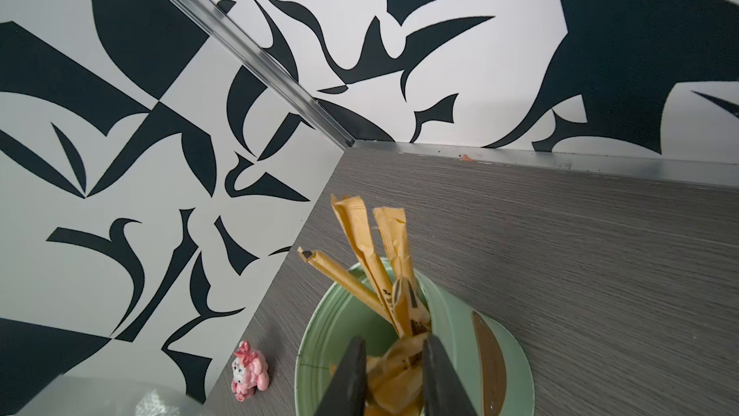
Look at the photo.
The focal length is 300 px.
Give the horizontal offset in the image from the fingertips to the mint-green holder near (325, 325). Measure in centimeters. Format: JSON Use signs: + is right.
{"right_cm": -5.4}

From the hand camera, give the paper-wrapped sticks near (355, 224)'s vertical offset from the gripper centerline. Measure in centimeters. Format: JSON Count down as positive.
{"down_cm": -0.2}

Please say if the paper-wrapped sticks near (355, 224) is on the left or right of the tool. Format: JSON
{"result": "left"}

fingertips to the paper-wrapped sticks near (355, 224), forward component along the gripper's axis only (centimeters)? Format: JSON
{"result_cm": 6.1}

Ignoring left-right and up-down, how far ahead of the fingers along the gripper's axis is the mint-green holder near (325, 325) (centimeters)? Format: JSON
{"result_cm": 8.5}

